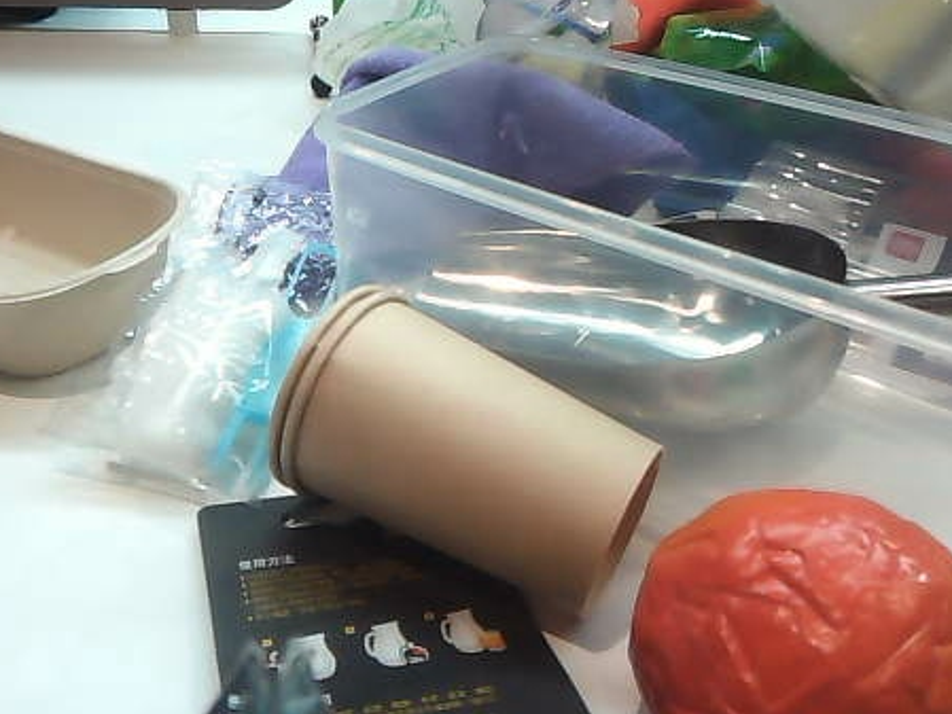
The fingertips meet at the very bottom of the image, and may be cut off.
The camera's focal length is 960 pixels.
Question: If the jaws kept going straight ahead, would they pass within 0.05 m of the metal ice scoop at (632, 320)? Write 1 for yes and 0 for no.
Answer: 0

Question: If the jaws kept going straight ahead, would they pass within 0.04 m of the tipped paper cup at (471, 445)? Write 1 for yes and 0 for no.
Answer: 0

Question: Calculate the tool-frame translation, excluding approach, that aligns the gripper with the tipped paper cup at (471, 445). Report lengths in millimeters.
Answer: right by 35 mm; down by 78 mm

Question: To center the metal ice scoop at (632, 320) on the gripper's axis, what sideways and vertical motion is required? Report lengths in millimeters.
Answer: right by 85 mm; down by 61 mm

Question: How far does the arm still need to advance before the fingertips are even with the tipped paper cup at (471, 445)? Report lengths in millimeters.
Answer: 145 mm

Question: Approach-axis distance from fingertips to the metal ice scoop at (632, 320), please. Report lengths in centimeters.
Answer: 18.4 cm

